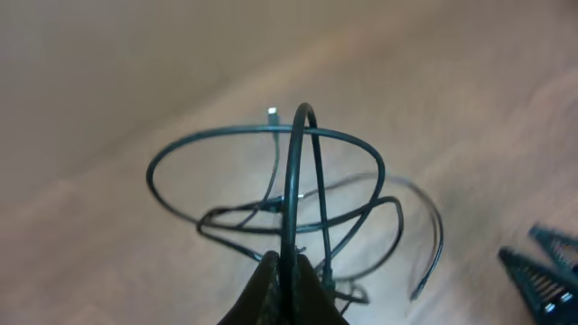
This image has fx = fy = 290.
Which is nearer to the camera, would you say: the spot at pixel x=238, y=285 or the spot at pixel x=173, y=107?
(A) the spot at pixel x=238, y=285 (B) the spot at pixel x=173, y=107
A

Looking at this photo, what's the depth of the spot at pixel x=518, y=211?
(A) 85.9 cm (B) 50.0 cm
B

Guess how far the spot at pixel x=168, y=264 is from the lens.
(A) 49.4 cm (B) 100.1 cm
A

